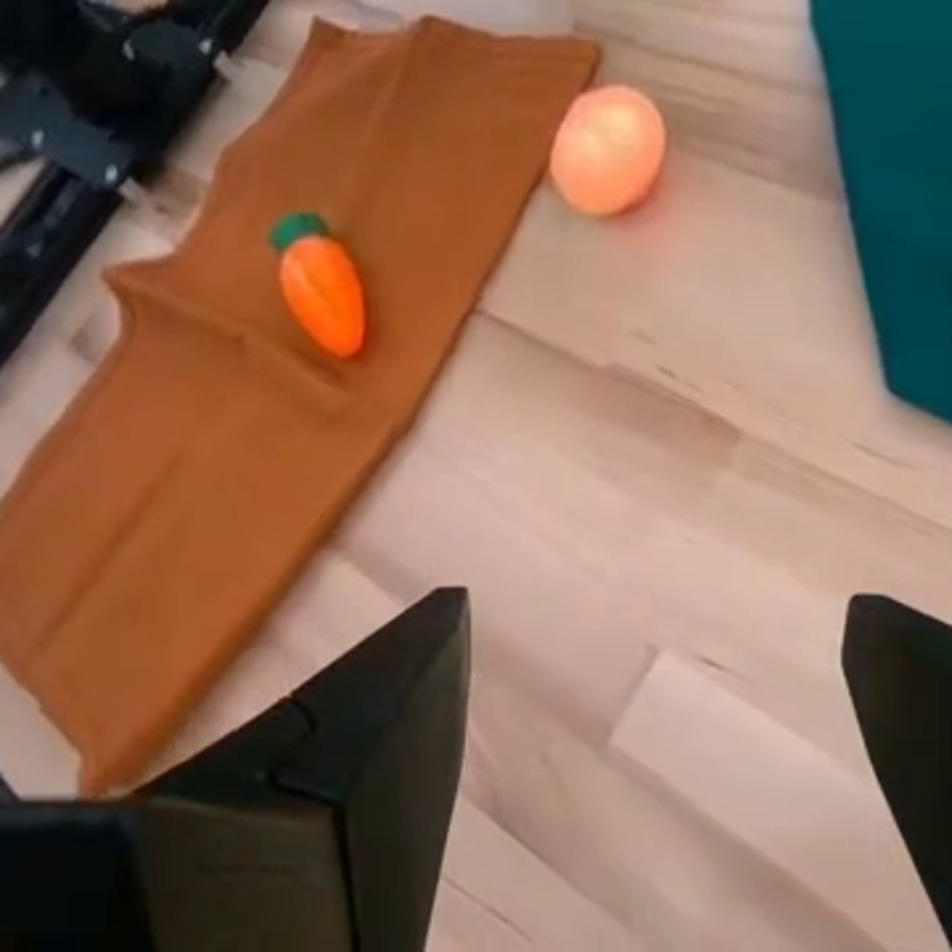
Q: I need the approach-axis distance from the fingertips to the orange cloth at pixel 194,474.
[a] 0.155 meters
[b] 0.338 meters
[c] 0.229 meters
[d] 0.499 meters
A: b
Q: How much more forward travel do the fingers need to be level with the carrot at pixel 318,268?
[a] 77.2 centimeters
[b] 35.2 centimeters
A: b
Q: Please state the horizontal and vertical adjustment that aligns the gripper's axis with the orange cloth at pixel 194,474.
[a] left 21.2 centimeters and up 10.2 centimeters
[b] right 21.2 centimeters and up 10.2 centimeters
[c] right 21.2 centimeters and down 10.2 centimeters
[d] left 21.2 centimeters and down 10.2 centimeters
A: d
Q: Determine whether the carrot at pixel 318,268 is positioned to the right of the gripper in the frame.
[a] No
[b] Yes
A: a
